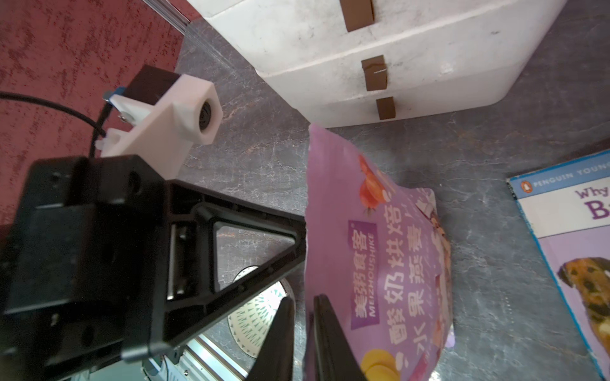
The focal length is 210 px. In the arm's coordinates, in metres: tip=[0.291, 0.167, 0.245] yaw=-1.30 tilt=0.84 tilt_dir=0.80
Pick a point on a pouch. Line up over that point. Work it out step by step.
Pouch: at (380, 264)
Going straight down, the gripper lands at: (385, 264)
Offset right in the image ≈ 0.026 m, ignoring height (the point only appears left of the landing spot because of the viewpoint)
Offset up in the image ≈ 0.016 m
Image right, in the arm's axes = (cos(yaw), sin(yaw)) = (cos(-1.30), sin(-1.30)) = (0.267, -0.964)
Image up, in the arm's axes = (-sin(yaw), cos(yaw)) = (0.964, 0.267)
Move = offset right × image right + offset up × image up = 0.026 × (0.267, -0.964) + 0.016 × (0.964, 0.267) = (0.022, -0.021) m
New position = tip + move = (0.291, 0.167) + (0.022, -0.021) = (0.313, 0.146) m
Distance to move = √(0.022² + (-0.021)²) = 0.030 m
Lined up before the move (within 0.02 m)? 0.030 ≥ 0.02, so no
